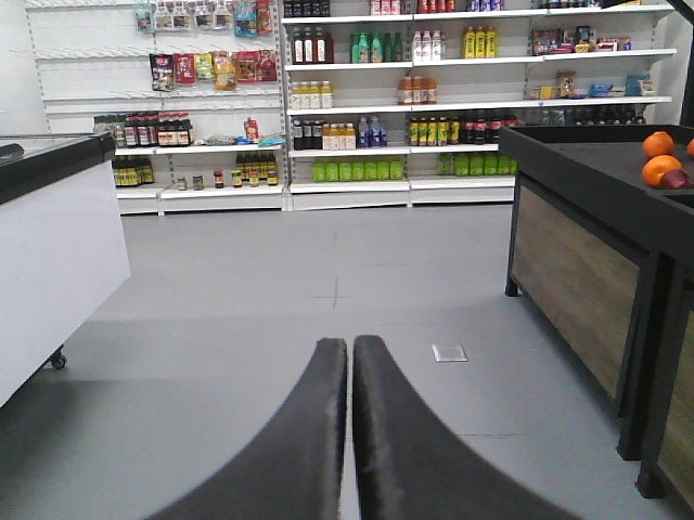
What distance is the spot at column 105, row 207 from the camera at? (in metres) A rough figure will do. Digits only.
1.8

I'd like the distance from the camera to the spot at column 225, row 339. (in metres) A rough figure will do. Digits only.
2.1

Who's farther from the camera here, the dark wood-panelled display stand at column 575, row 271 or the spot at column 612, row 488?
dark wood-panelled display stand at column 575, row 271

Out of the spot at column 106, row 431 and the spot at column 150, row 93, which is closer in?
spot at column 106, row 431

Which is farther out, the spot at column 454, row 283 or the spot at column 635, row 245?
spot at column 454, row 283

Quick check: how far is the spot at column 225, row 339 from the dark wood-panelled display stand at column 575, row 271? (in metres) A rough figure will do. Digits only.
1.3

